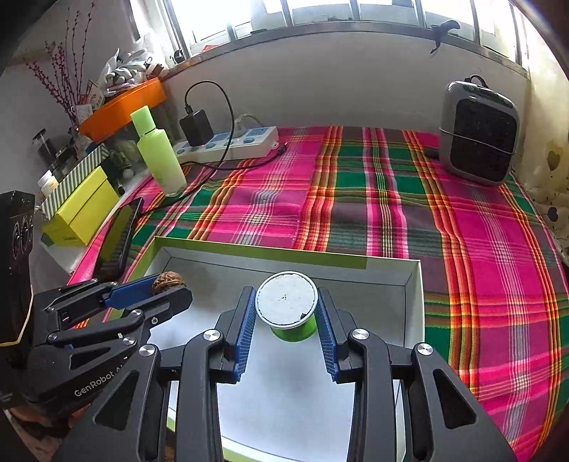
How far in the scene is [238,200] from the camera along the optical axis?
0.27 meters

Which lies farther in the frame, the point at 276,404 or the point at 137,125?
the point at 137,125

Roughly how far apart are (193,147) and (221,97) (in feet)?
0.61

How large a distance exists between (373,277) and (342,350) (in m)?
0.09

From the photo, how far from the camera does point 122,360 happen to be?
68mm

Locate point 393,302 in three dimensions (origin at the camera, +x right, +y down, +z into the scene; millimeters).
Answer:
(83, 48, 145)

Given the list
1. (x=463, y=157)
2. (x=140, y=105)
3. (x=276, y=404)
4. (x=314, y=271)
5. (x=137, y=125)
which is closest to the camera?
(x=276, y=404)

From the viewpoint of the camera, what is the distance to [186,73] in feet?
1.34

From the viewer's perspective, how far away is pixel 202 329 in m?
0.16

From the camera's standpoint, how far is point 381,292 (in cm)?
15.1

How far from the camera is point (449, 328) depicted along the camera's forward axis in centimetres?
11.9

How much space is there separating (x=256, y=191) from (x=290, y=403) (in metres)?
0.23

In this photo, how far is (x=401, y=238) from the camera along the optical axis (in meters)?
0.18

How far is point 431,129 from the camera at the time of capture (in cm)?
35.7

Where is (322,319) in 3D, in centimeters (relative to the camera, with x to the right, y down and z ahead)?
(1.8, 3.6, 9.3)

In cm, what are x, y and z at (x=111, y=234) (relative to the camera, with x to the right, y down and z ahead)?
(-28.3, -0.7, 28.1)

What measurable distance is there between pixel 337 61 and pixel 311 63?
0.179 ft

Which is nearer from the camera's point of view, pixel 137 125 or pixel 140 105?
pixel 137 125

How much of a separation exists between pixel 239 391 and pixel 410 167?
0.31 m

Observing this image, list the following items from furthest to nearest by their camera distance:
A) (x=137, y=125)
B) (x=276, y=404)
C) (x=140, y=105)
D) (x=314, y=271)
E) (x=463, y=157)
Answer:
(x=140, y=105) → (x=137, y=125) → (x=463, y=157) → (x=314, y=271) → (x=276, y=404)

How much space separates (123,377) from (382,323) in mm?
155

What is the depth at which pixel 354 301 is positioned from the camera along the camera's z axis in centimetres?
15.3

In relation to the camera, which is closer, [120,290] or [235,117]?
[120,290]
